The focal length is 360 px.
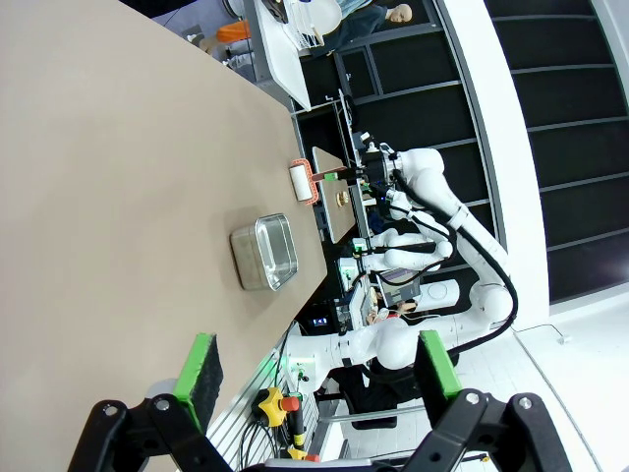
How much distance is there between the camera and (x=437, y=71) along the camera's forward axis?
3615 millimetres

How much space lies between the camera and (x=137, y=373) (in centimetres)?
31.9

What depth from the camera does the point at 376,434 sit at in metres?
2.593

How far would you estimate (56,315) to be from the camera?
241 mm

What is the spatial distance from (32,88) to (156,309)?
274 millimetres

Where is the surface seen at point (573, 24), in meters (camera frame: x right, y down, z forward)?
(3.255, -2.724, 2.987)

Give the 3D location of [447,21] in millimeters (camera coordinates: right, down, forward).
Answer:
(1553, -2555, 3387)

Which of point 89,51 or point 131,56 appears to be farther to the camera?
point 131,56

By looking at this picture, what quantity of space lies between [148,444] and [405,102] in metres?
4.188

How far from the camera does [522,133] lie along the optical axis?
343.1 cm

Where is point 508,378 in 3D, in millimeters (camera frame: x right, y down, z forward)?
(1968, 1378, 3053)

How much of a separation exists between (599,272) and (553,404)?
218.9 centimetres

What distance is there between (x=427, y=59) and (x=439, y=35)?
357mm

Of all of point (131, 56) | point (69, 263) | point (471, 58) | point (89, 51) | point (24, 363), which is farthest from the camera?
point (471, 58)

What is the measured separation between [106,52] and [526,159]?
4.172 m

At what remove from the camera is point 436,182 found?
902 millimetres

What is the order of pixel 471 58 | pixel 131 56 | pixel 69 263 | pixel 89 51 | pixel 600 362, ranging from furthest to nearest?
pixel 471 58 → pixel 600 362 → pixel 131 56 → pixel 89 51 → pixel 69 263

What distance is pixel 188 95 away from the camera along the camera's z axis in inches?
20.83

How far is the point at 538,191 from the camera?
3.528 metres

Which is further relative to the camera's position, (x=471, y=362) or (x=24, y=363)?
(x=471, y=362)

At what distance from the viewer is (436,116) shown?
3.734 m

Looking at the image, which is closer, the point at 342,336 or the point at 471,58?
the point at 342,336

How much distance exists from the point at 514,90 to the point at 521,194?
119.1cm
